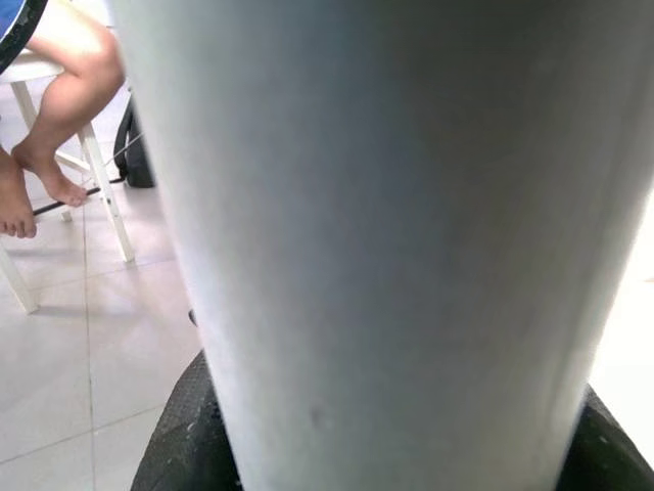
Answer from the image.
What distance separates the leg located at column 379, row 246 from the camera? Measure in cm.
4.7 centimeters
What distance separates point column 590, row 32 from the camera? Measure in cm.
4.2 centimeters
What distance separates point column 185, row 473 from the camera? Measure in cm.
6.0 centimeters
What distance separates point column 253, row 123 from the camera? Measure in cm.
4.6 centimeters
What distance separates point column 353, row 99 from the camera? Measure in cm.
4.3 centimeters
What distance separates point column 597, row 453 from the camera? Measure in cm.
6.3 centimeters
